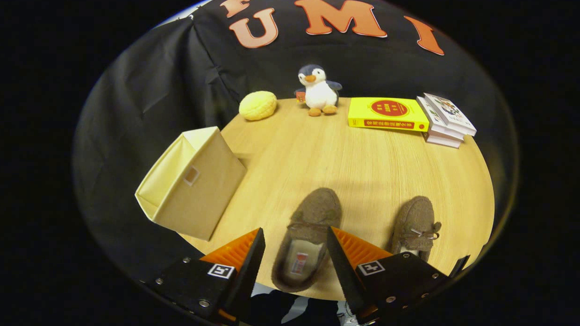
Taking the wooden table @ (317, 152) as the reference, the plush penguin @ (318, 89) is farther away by 2.6 inches.
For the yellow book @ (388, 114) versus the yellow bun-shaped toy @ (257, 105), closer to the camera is the yellow book.
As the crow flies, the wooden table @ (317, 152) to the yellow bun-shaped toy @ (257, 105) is 13.2 inches.
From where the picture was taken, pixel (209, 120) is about 38.7 inches away.
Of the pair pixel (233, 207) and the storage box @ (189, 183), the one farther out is pixel (233, 207).
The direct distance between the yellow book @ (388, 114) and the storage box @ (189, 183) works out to 21.6 inches.
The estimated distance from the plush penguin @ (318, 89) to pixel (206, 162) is 17.4 inches.
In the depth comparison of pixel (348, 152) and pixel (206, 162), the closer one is pixel (206, 162).
